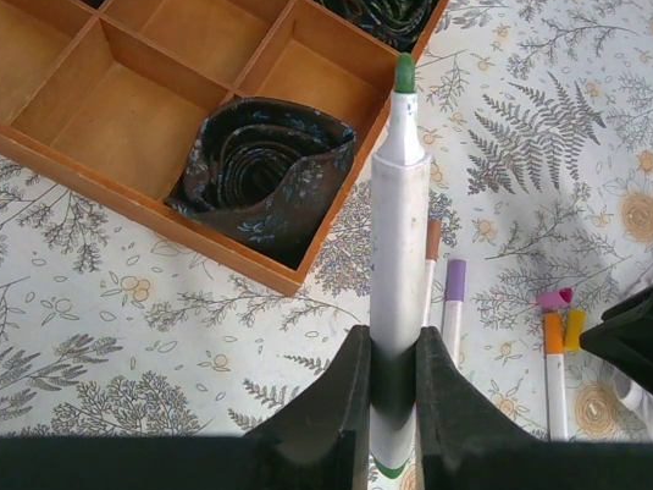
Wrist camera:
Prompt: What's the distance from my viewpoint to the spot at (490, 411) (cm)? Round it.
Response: 8 cm

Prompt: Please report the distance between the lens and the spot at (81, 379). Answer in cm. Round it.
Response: 32 cm

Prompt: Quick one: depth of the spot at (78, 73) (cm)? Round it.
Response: 34 cm

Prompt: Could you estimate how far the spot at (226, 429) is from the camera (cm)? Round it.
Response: 33 cm

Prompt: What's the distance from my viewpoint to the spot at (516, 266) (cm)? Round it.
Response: 39 cm

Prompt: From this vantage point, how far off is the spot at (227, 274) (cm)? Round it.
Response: 35 cm

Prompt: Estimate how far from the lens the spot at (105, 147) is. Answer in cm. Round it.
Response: 35 cm

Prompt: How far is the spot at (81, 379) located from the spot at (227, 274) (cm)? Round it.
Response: 10 cm

